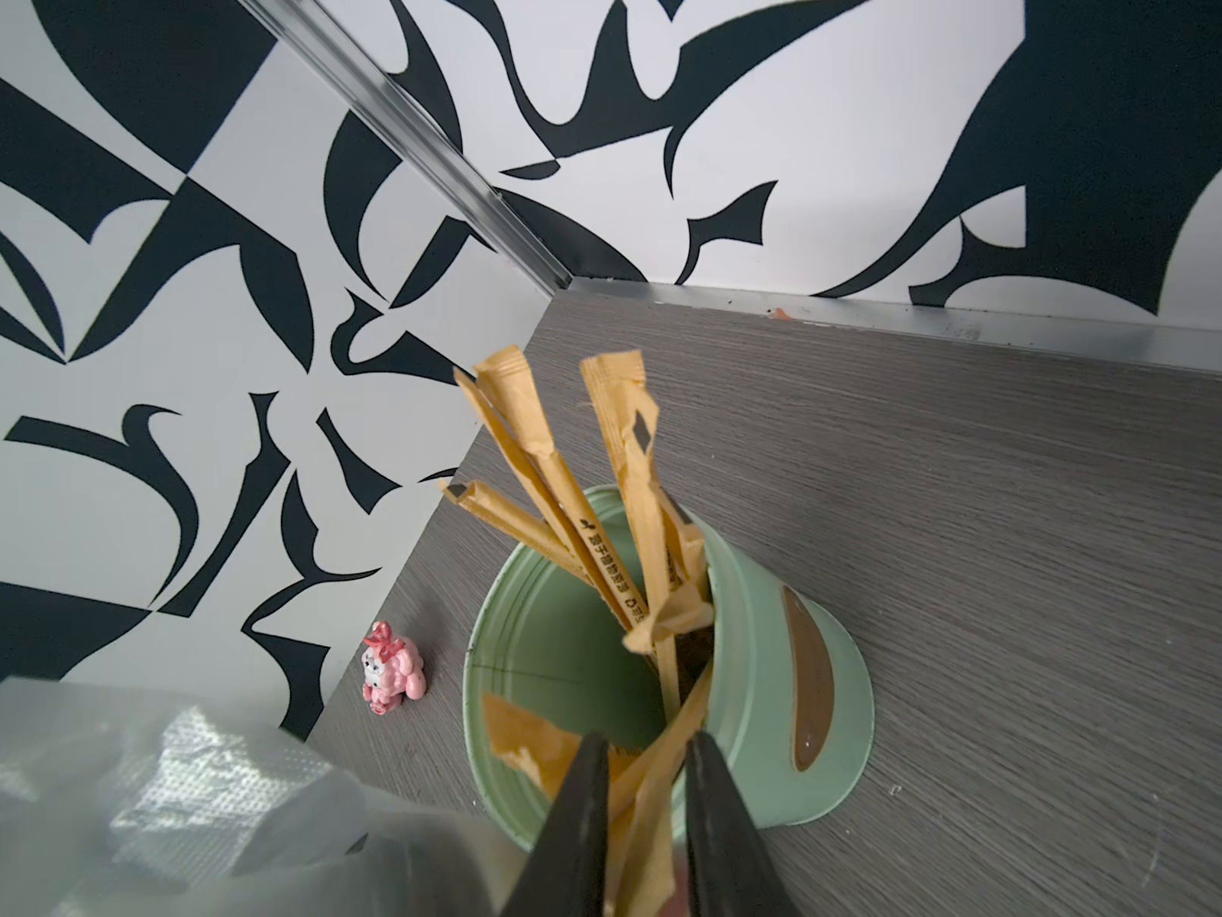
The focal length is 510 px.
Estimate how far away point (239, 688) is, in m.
0.528
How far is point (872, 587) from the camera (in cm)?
27.1
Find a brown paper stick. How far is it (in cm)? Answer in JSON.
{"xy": [501, 371], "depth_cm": 12.8}
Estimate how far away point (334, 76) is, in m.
0.439
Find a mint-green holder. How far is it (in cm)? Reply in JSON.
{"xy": [547, 654], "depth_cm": 21.2}
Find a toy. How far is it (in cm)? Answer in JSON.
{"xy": [389, 657], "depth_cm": 42.3}
